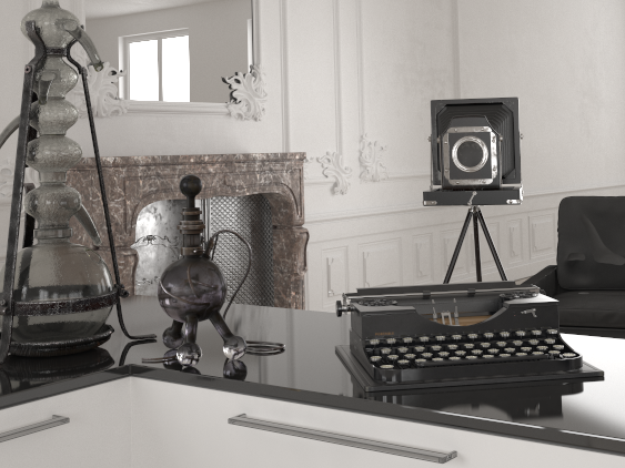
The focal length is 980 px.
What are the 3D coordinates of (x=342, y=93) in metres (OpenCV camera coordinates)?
(0.21, -1.00, 6.97)

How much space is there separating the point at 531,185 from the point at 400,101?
240 cm

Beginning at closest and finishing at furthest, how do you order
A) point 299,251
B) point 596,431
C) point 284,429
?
point 596,431, point 284,429, point 299,251

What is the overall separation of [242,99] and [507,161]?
1751 millimetres

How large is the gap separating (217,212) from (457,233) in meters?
2.92

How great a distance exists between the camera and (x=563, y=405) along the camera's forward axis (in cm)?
132

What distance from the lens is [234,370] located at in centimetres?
161

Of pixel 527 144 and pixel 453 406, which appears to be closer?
pixel 453 406

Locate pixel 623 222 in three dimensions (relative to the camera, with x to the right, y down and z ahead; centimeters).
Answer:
(162, -6, 509)

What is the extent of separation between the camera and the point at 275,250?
600cm

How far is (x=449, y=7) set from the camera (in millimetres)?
8173

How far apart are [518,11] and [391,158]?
2671mm

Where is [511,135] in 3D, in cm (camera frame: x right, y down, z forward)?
(113, -56, 553)

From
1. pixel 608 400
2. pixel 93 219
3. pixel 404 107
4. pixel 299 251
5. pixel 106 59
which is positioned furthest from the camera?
pixel 404 107

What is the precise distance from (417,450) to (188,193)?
0.62 metres

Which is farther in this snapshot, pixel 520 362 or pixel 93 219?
pixel 93 219

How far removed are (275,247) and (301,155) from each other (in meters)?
0.58

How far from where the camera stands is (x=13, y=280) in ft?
5.65

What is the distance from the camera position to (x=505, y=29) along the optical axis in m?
9.00

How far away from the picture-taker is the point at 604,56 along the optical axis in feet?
35.8

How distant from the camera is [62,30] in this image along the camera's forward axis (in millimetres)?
1753

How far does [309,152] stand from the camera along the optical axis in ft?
22.1

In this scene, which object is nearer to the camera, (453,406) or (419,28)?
(453,406)
